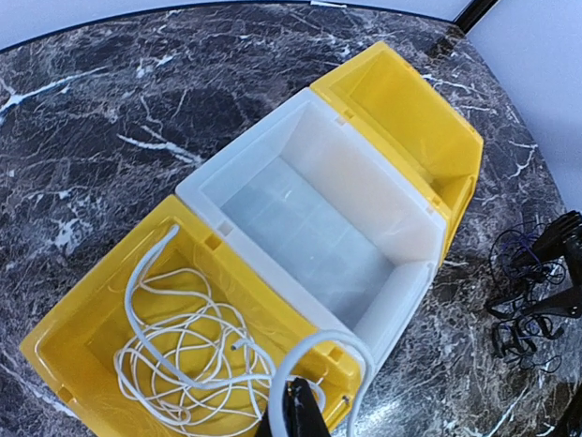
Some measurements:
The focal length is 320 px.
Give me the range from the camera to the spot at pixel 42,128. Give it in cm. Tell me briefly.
The camera sees the spot at pixel 42,128 at a depth of 22.0 cm.
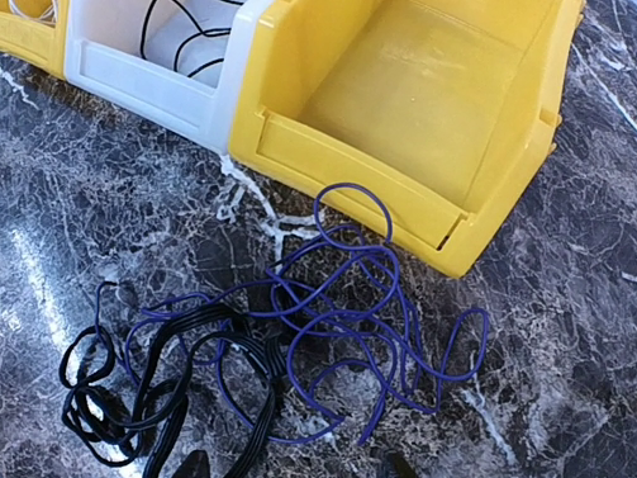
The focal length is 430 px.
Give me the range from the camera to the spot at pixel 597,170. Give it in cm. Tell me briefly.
The camera sees the spot at pixel 597,170 at a depth of 22.5 cm.
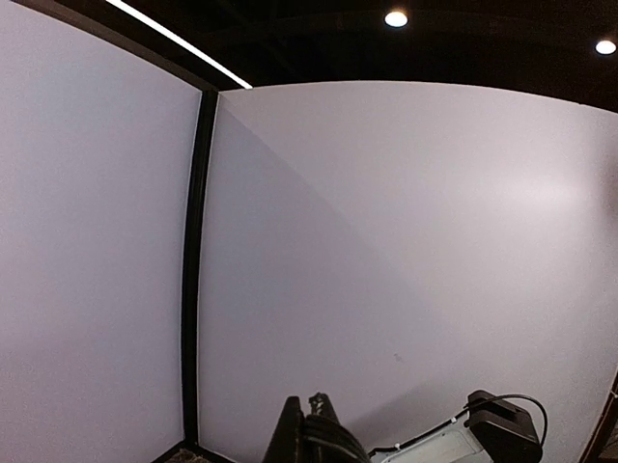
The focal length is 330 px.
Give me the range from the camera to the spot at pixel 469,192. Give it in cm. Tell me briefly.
The camera sees the spot at pixel 469,192 at a depth of 55.3 cm.
